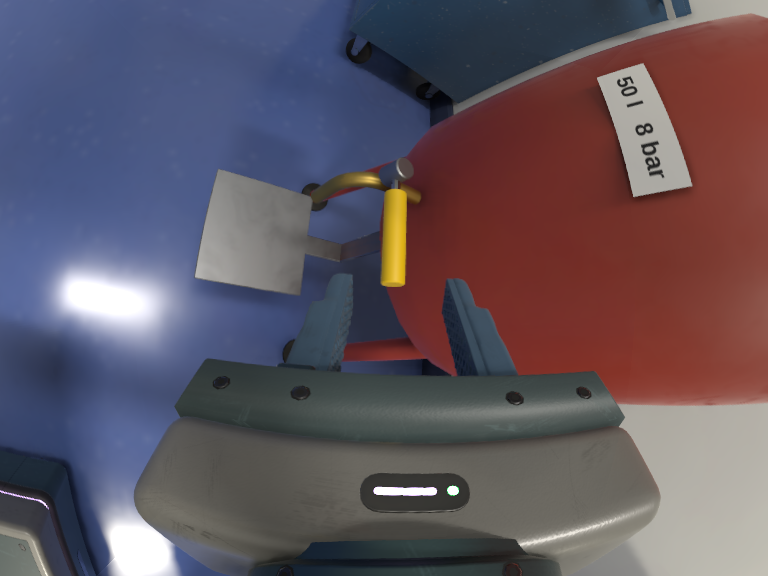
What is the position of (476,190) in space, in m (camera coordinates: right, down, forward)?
(0.075, -0.079, 0.244)

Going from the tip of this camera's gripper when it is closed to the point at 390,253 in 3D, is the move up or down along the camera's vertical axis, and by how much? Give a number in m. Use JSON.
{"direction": "up", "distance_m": 0.028}

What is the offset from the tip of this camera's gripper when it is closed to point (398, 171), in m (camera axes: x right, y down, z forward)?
(0.004, -0.094, 0.076)

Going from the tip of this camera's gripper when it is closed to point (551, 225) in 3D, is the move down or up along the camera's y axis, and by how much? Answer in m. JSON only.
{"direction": "up", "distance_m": 0.046}

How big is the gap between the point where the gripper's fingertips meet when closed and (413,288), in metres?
0.147

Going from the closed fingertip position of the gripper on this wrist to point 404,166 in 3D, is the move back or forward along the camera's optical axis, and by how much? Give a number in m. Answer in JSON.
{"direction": "forward", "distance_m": 0.079}

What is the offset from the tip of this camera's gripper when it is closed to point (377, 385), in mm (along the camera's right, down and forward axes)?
(-9, 20, -91)

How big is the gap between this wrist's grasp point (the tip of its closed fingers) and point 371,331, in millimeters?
645

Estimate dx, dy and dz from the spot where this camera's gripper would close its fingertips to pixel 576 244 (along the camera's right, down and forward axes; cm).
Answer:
(12.1, -3.2, 2.1)

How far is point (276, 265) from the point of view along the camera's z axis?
44.3 centimetres

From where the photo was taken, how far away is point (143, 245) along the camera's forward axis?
18.69 inches

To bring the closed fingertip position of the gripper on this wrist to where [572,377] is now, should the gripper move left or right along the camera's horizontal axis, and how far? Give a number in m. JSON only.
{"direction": "right", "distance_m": 0.044}

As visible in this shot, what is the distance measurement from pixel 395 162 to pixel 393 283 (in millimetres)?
97

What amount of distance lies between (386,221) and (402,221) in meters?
0.012

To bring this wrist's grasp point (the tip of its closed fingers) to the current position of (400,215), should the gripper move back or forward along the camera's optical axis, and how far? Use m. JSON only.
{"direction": "forward", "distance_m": 0.073}

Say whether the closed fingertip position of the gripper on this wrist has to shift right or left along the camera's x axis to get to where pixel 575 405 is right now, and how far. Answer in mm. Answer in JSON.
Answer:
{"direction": "right", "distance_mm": 40}

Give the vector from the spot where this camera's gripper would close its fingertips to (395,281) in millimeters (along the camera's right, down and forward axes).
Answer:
(1, -7, 63)

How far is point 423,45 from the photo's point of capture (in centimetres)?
71.6

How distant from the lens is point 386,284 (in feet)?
0.771
